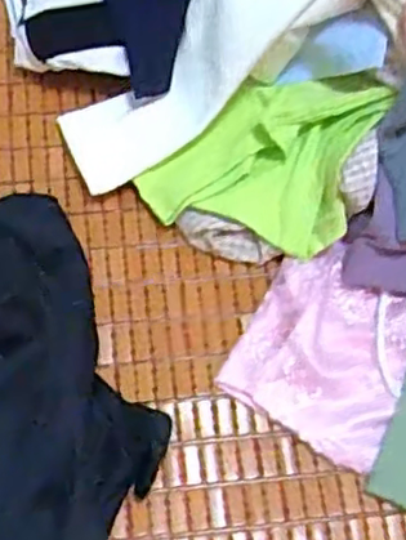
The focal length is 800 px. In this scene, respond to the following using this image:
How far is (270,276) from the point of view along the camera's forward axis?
63.1cm

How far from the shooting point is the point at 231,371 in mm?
592

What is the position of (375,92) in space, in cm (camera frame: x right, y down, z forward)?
(13.1, -13.4, 62.6)

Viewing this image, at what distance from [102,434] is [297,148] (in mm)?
269

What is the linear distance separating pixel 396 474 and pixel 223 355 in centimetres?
15.3

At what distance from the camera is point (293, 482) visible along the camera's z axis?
572mm

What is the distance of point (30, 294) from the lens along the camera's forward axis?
576mm

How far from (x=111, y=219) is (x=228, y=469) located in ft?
0.716

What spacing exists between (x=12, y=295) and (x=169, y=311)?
0.121 metres

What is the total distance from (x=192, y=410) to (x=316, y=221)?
0.561 feet

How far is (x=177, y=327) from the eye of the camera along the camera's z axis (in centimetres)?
61.4

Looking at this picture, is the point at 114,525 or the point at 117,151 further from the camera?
the point at 117,151

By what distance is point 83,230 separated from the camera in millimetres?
639

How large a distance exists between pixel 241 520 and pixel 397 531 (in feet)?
0.367

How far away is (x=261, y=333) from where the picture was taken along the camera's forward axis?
0.602 m

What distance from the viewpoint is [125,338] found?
1.986 feet

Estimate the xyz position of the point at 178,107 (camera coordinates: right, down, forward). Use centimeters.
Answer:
(-2.0, -12.9, 65.3)

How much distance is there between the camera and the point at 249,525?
0.561m

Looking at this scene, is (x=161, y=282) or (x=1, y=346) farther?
(x=161, y=282)

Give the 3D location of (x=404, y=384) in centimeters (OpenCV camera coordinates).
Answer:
(15.1, 8.6, 60.2)

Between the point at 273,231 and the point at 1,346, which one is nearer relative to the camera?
the point at 1,346
